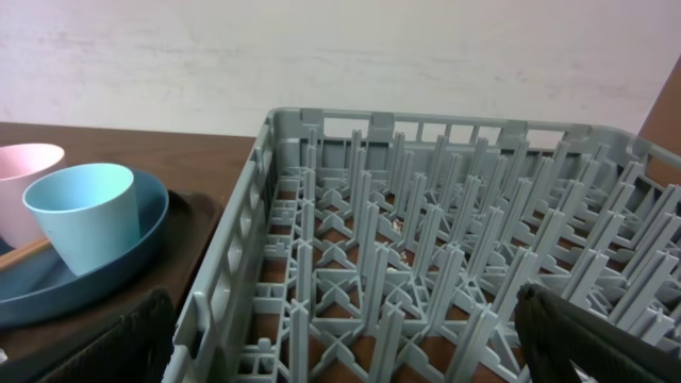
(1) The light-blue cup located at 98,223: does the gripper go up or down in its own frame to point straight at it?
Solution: Move the gripper down.
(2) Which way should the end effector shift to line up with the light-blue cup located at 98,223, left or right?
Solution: Going by the photo, left.
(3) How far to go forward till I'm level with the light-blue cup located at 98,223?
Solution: About 0.161 m along the axis.
